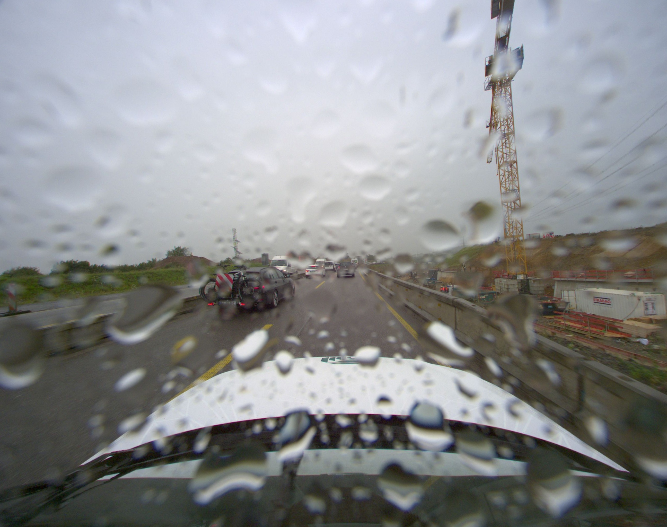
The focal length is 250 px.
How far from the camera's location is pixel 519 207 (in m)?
33.2

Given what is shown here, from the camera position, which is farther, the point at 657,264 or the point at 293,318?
the point at 657,264

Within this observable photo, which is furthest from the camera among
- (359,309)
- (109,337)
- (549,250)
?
(549,250)

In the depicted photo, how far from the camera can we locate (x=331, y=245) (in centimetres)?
2528

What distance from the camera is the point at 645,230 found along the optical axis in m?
54.9

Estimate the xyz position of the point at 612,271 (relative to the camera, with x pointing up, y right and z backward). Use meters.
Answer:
(-1.35, 38.60, -35.16)

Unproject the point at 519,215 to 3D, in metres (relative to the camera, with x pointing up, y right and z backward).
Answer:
(6.23, 24.71, -33.97)

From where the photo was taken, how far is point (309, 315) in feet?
24.4

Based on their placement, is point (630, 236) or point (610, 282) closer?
point (610, 282)

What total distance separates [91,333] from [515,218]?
4096 cm

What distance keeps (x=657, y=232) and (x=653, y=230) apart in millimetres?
2327

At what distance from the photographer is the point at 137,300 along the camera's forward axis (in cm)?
604

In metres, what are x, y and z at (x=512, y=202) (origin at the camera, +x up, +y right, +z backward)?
(7.82, 23.37, -33.47)

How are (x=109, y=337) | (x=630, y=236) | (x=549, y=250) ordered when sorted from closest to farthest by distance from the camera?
1. (x=109, y=337)
2. (x=630, y=236)
3. (x=549, y=250)

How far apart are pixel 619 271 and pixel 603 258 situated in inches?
1277

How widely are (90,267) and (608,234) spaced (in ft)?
476

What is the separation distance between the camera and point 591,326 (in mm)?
19755

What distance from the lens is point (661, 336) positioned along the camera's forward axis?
1856 centimetres

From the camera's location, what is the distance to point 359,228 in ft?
101

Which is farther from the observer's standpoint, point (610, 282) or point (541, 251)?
point (541, 251)

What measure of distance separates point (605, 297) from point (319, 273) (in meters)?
28.7

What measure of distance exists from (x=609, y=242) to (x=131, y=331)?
90.0m

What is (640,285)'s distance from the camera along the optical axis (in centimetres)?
2880
